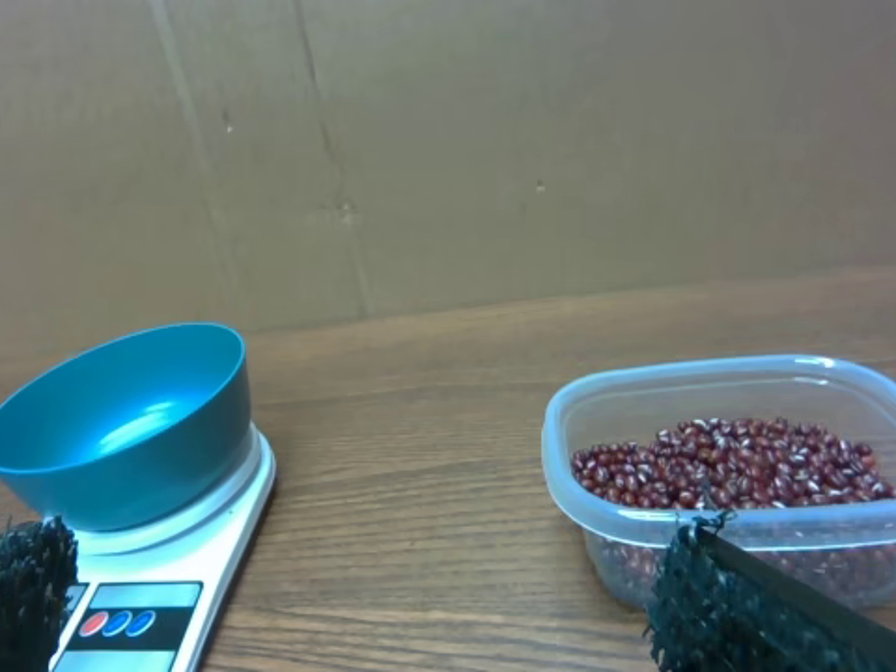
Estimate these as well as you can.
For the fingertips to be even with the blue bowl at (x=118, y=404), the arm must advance 31 centimetres.
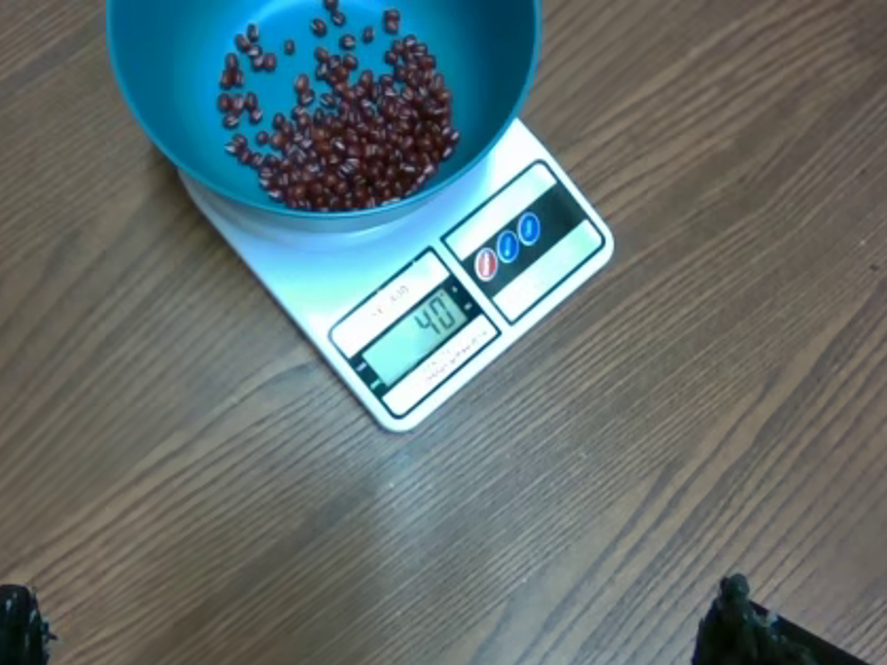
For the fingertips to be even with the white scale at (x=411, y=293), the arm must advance 25 centimetres.
